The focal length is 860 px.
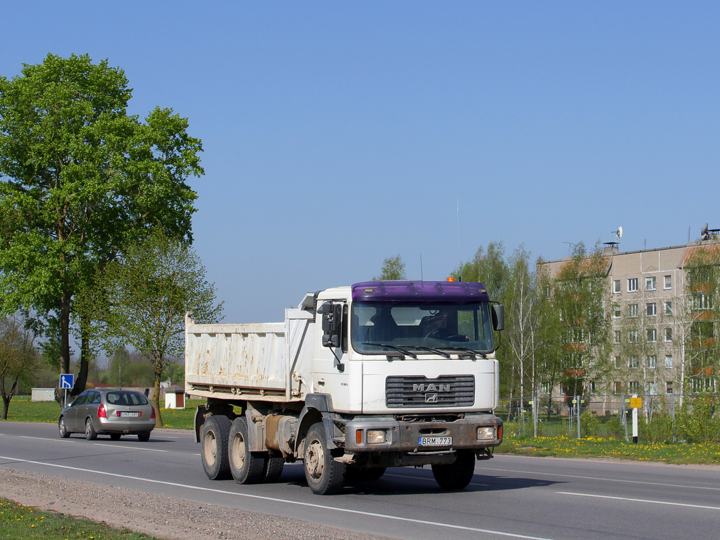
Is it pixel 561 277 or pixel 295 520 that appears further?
pixel 561 277

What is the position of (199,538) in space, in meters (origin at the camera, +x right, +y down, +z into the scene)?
(-1.59, 2.66, 8.46)

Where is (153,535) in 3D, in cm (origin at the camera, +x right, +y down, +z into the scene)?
(-209, 268, 863)

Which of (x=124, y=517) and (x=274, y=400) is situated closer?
(x=124, y=517)

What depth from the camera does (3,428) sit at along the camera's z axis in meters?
34.4

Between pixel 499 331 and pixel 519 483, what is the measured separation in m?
3.32

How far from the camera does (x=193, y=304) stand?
3908 centimetres

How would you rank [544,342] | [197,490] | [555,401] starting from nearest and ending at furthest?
1. [197,490]
2. [555,401]
3. [544,342]

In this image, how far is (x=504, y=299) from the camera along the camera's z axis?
64.4 meters

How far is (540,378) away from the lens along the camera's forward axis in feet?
207

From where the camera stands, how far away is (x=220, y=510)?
33.9 ft

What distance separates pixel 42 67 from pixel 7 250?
956 cm

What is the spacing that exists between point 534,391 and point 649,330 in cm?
1055

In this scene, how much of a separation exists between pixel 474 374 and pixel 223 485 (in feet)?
15.5

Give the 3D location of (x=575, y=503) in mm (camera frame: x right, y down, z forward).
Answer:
(2773, 3014, 11116)

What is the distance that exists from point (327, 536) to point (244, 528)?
42.9 inches

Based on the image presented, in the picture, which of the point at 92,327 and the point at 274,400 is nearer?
the point at 274,400

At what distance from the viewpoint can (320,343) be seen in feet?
40.8

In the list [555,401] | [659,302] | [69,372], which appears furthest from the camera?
[659,302]

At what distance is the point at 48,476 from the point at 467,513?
8.18 meters

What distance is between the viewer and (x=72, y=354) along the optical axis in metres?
46.1

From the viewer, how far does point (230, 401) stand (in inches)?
584

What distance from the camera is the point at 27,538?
27.4 ft
